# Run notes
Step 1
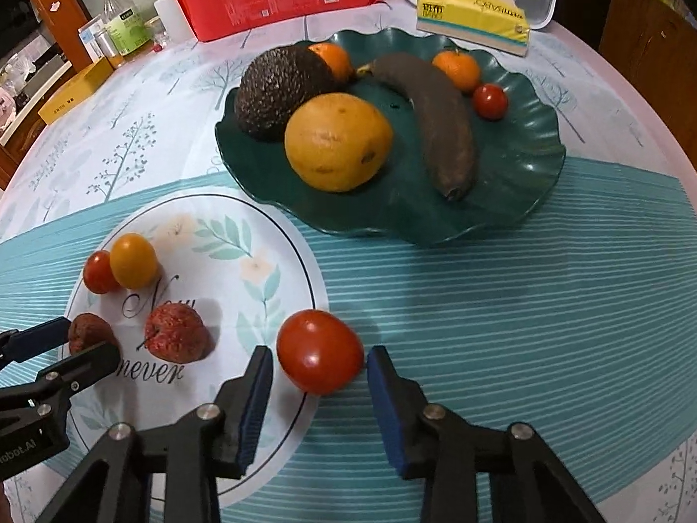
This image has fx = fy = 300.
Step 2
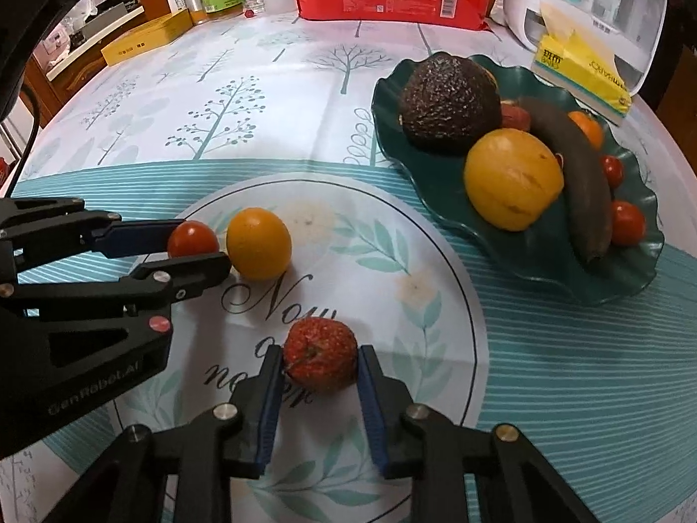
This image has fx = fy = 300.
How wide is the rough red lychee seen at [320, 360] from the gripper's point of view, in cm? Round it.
3
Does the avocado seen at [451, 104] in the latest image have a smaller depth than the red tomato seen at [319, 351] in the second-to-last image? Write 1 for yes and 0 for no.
0
